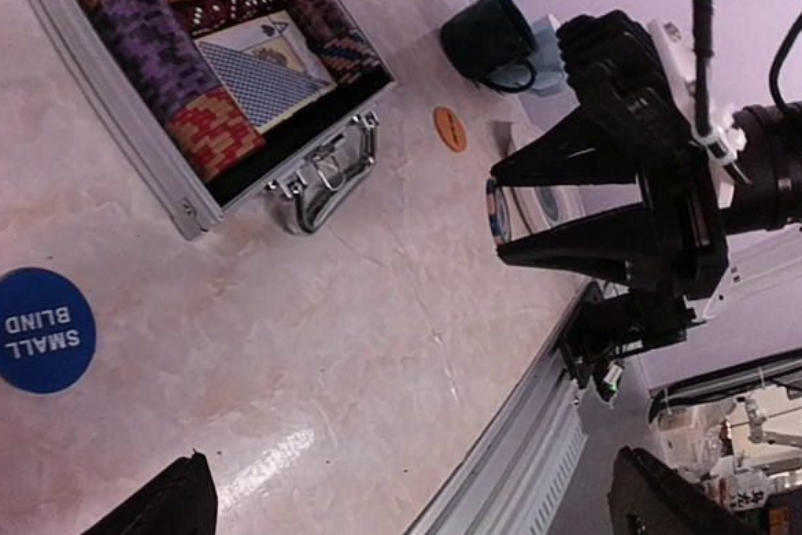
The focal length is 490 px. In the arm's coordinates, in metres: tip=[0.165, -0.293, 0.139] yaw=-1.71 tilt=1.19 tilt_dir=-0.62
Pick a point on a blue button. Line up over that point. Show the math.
Blue button: pixel (39, 321)
Spot straight below the gripper: (166, 474)
Gap right in the picture: about -0.065 m
Gap up in the picture: about 0.047 m
Picture right, in the arm's axes = (cos(yaw), sin(yaw)) = (cos(-1.71), sin(-1.71)) = (-0.139, -0.990)
Picture up, in the arm's axes = (-sin(yaw), cos(yaw)) = (0.990, -0.139)
Move = gap right * picture right + gap up * picture up = -0.065 * (-0.139, -0.990) + 0.047 * (0.990, -0.139) = (0.056, 0.058) m
Goal = tip + move = (0.165, -0.293) + (0.056, 0.058) = (0.221, -0.235) m
Length of the move = sqrt(0.056^2 + 0.058^2) = 0.081 m
Lined up already (within 0.02 m)? 0.081 >= 0.02, so no
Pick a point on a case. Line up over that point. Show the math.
Case: pixel (191, 139)
Spot straight below the gripper: (166, 474)
Gap right in the picture: about -0.030 m (measured parallel to the ground, though from here the point appears right of the landing spot)
Gap up in the picture: about 0.135 m
Picture right, in the arm's axes = (cos(yaw), sin(yaw)) = (cos(-1.71), sin(-1.71)) = (-0.139, -0.990)
Picture up, in the arm's axes = (-sin(yaw), cos(yaw)) = (0.990, -0.139)
Move = gap right * picture right + gap up * picture up = -0.030 * (-0.139, -0.990) + 0.135 * (0.990, -0.139) = (0.138, 0.011) m
Goal = tip + move = (0.165, -0.293) + (0.138, 0.011) = (0.303, -0.282) m
Length of the move = sqrt(0.138^2 + 0.011^2) = 0.138 m
Lined up already (within 0.02 m)? 0.138 >= 0.02, so no
